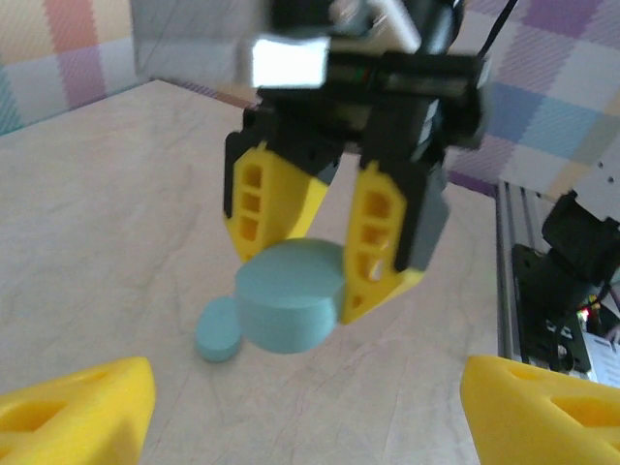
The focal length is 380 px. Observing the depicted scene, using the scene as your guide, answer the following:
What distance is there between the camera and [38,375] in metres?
0.30

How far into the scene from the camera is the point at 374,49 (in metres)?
0.13

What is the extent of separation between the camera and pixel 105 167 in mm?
526

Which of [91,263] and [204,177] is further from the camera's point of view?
[204,177]

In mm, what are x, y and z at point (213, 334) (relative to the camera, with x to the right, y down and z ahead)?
(-79, 87, 329)

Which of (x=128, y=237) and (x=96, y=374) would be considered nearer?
(x=96, y=374)

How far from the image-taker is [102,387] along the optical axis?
7.1 cm

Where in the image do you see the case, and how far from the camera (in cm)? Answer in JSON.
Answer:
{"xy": [291, 308], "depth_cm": 12.8}

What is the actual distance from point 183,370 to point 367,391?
0.534ft

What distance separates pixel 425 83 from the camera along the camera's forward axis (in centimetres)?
12.8

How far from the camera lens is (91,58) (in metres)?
0.66

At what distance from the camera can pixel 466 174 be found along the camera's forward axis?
2.434 ft

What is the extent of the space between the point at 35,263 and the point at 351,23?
1.348 feet

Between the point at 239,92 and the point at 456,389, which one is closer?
the point at 456,389

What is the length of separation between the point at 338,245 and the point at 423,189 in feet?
0.16

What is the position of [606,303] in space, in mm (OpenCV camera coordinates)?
(395, 91, 491)

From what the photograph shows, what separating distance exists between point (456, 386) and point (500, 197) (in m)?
0.42

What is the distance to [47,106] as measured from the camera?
613mm
